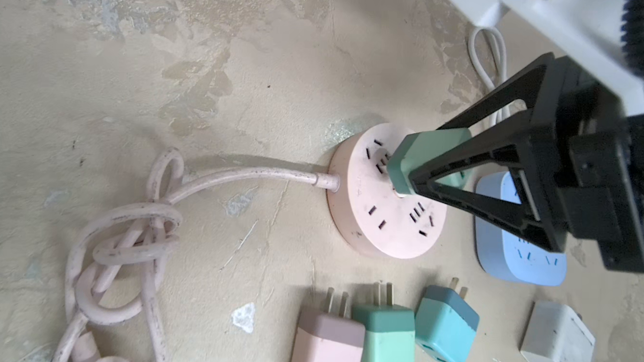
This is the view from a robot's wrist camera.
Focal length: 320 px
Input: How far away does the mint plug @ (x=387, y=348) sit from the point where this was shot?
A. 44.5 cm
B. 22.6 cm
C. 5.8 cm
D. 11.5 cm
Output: B
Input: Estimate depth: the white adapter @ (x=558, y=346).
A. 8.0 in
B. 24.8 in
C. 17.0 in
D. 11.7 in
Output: D
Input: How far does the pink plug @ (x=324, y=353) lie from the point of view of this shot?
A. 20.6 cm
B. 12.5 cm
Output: A
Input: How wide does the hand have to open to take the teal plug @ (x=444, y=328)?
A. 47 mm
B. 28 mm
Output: A
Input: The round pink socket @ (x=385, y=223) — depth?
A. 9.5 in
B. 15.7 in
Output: A
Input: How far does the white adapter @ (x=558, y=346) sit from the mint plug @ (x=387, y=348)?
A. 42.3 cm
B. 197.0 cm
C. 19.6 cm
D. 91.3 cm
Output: C
